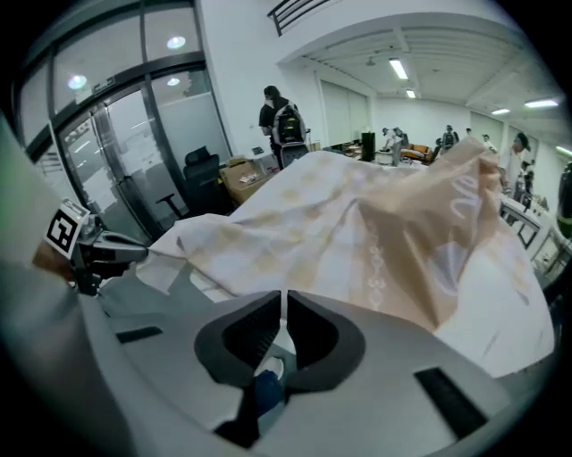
Find out if pixel column 199, row 145 is farther than 3 metres from the camera
Return a boolean.
=> false
i need the depth for pixel column 368, row 121
In m, please.
=> roughly 4.14 metres
how far between pixel column 368, row 121 and pixel column 328, row 142
In m, please.
=> roughly 3.27 metres
Find the distance between pixel column 264, row 145 and the camera. In m, please.
=> roughly 2.11 metres
Which is further into the scene, pixel column 217, row 120 or pixel column 328, row 142?
=> pixel column 328, row 142
What's the depth of pixel column 345, row 116 in this frame (m)?
=> roughly 3.31 metres
